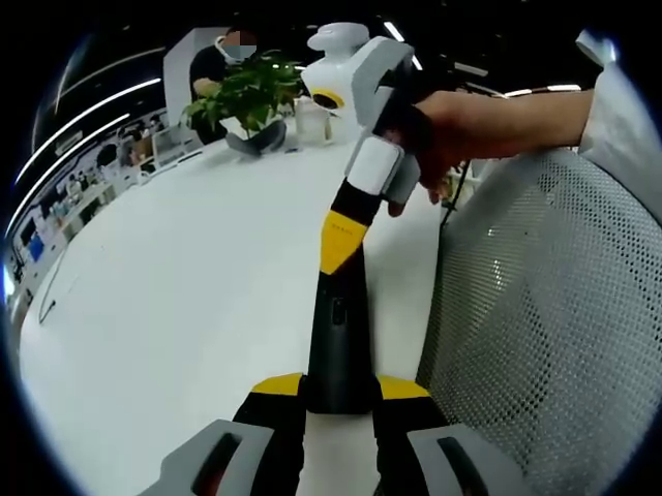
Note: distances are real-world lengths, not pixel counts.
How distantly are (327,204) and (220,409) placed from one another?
261 mm

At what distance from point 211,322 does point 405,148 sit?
190 millimetres

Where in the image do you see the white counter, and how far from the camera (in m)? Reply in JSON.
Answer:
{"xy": [175, 290], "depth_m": 0.176}

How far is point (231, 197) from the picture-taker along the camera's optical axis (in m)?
0.319

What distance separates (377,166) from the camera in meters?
0.108

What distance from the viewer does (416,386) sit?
0.089 meters

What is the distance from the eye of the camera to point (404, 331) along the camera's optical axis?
150mm

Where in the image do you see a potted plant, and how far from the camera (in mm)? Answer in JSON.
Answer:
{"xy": [249, 92], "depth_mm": 404}

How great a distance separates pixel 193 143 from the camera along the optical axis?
1.977m

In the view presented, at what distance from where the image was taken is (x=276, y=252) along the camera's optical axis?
0.703ft

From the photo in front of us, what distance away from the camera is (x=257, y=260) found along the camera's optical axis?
0.675ft

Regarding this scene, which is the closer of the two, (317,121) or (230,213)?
(230,213)

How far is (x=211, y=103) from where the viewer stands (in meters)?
0.400

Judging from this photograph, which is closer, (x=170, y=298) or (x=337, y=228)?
(x=337, y=228)

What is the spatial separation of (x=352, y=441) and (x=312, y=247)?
17.6cm

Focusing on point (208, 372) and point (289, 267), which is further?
point (289, 267)

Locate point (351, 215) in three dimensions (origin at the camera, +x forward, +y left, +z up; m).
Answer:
(0.128, -0.005, 0.030)

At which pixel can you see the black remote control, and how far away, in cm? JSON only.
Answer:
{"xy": [340, 340], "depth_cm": 12.6}

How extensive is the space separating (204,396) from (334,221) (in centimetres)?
14.9

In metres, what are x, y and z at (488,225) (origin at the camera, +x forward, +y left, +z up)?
(0.154, -0.124, 0.034)
